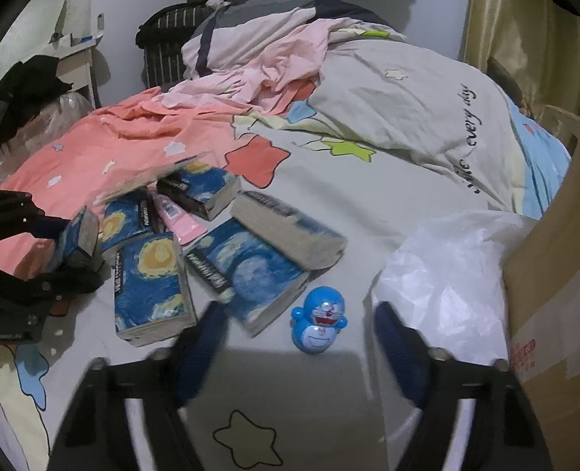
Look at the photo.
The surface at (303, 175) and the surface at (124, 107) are 18.7 in apart.
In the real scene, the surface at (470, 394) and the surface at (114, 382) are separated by 4.2 in, point to point.
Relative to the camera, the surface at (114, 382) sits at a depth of 1.9 in.
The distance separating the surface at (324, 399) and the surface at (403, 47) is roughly 18.9 in.
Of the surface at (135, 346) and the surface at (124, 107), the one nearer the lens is the surface at (135, 346).
